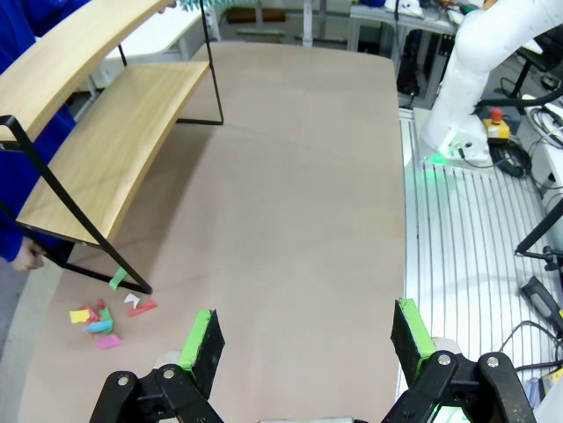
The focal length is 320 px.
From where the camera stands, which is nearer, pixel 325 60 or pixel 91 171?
pixel 91 171

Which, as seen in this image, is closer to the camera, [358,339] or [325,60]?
[358,339]

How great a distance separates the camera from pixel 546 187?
0.73 meters

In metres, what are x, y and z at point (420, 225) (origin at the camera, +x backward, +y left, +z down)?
(-0.715, -0.321, 0.020)

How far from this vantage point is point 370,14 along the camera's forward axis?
161.6 centimetres

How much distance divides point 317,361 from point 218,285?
0.621ft

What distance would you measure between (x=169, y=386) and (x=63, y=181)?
0.44 m

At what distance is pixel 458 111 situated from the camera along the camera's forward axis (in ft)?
2.37

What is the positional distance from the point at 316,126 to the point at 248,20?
148.44 inches

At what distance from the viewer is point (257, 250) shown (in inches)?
20.42

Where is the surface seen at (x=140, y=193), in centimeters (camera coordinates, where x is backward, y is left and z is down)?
(-58.9, 28.6, -4.6)

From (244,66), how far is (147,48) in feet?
1.40

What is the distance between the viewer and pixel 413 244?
68.7 centimetres

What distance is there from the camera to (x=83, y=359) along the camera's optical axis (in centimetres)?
40.9

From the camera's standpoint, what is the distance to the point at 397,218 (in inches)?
21.60

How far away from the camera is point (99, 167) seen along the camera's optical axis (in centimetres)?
41.2

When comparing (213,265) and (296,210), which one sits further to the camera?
(296,210)

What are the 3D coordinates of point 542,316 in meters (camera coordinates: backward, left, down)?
(-0.557, -0.614, 0.238)

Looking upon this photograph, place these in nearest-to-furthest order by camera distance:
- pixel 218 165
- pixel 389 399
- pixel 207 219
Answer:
pixel 389 399
pixel 207 219
pixel 218 165

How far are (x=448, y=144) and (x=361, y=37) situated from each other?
7.173 feet

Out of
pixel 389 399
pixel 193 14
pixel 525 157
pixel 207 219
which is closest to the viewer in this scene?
pixel 389 399

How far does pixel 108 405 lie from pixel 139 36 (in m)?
1.32

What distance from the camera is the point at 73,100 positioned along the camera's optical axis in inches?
69.01
